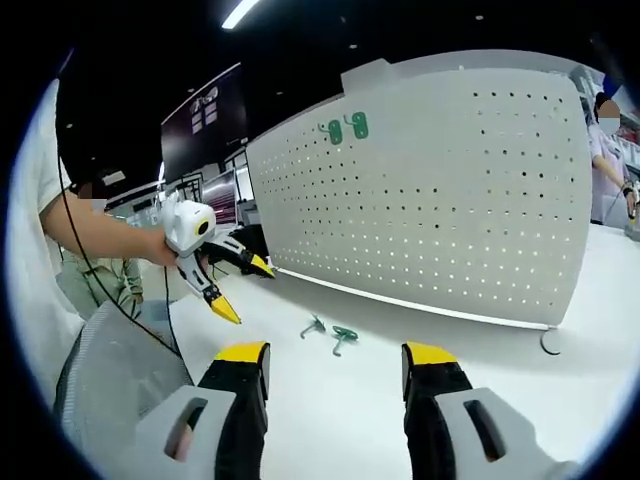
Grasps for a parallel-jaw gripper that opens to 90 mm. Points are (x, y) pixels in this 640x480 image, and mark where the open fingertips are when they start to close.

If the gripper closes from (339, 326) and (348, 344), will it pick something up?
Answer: Yes

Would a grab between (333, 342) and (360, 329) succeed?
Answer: Yes

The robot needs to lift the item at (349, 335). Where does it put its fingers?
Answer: [[325, 331], [365, 340]]

